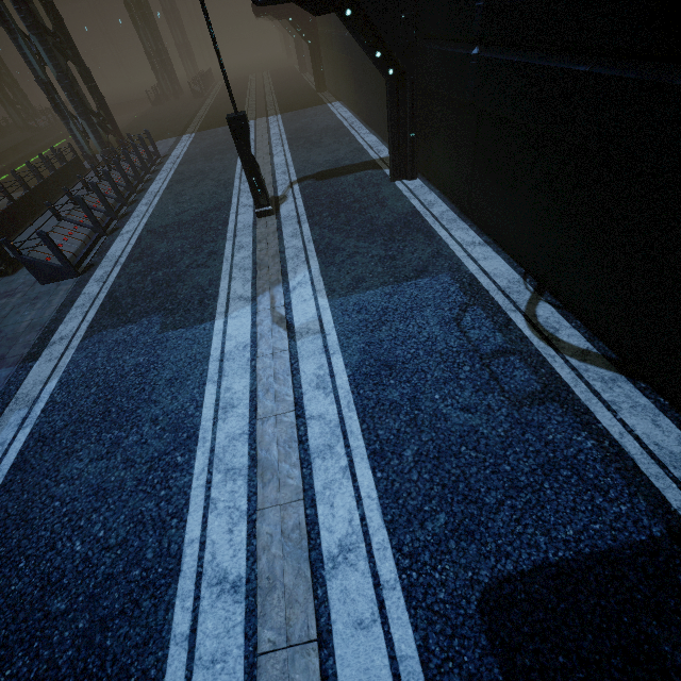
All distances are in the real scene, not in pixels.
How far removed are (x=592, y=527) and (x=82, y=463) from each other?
626 cm

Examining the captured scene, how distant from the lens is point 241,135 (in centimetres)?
836

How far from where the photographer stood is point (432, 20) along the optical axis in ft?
23.2

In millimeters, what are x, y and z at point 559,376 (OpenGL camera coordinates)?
(2963, -483, -4613)

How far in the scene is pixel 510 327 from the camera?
17.6 feet

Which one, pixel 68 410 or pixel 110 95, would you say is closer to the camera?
pixel 68 410

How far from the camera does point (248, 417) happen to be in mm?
4938

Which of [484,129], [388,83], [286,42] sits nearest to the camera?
[484,129]

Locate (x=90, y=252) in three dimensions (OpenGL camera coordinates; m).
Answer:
(-7.18, 2.53, -9.80)

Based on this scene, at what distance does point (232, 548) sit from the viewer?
371 cm

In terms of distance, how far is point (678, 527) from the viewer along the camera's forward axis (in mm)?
3244

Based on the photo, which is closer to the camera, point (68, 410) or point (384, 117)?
point (68, 410)

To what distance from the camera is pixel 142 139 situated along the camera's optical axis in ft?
49.1

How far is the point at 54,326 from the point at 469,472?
8643mm

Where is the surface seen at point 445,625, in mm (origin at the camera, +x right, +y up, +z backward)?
(923, -2508, -3000)

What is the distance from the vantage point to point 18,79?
4959 centimetres

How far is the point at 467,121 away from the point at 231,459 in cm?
776

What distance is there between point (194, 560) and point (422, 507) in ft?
8.33

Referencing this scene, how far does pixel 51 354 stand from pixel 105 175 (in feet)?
26.0

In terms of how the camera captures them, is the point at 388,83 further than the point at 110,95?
No

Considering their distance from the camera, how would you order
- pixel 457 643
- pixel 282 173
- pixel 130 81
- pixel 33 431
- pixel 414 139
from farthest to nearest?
pixel 130 81
pixel 282 173
pixel 414 139
pixel 33 431
pixel 457 643

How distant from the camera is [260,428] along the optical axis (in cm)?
471

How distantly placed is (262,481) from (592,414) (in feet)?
13.5
